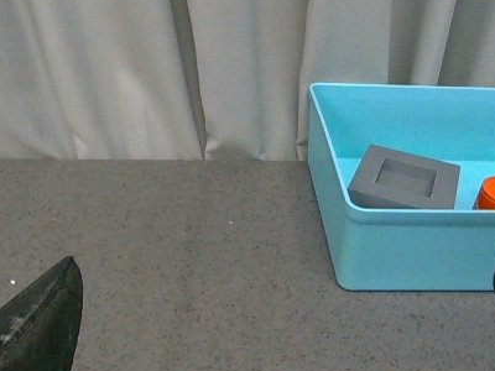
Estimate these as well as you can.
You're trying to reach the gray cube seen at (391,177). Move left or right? right
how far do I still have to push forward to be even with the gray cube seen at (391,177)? about 330 mm
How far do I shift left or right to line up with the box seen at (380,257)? right: 113 mm
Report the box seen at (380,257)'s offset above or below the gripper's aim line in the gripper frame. down: 201 mm
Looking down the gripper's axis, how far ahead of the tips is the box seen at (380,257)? about 249 mm
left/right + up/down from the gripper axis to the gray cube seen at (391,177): right: 139 mm, then down: 169 mm
